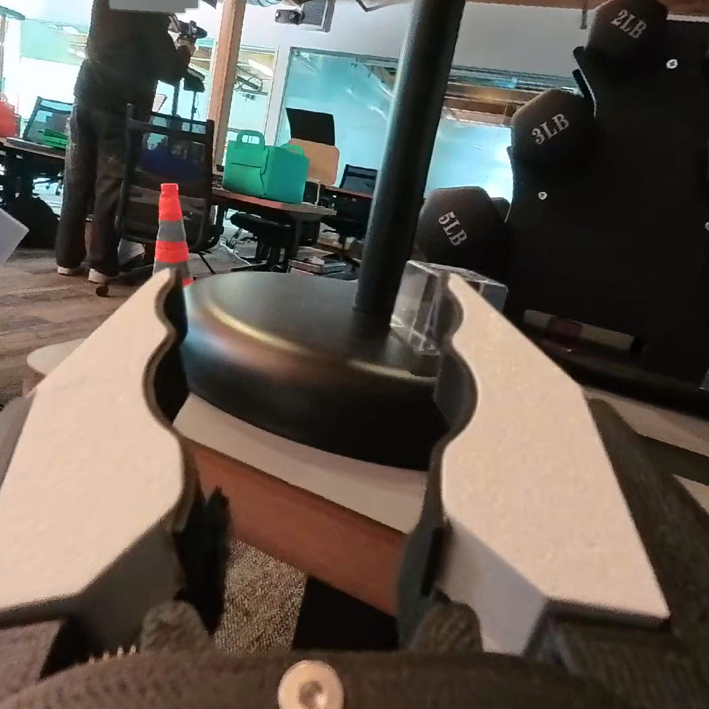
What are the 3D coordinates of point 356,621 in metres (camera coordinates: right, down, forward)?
(0.000, 0.118, 0.246)

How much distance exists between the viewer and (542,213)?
49.6 cm

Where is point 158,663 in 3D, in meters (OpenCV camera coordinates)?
(-0.019, 0.030, 0.053)

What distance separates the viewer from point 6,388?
1640mm

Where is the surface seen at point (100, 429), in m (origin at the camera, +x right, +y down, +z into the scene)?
(-0.040, 0.012, 0.083)

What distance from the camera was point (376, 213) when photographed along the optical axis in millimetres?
305

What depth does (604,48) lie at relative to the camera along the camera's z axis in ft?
1.427

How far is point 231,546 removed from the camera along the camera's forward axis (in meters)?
1.198

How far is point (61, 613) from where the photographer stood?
60mm

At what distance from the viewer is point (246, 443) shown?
0.211 m

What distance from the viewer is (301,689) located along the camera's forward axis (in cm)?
5.3

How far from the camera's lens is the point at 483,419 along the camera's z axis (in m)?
0.089
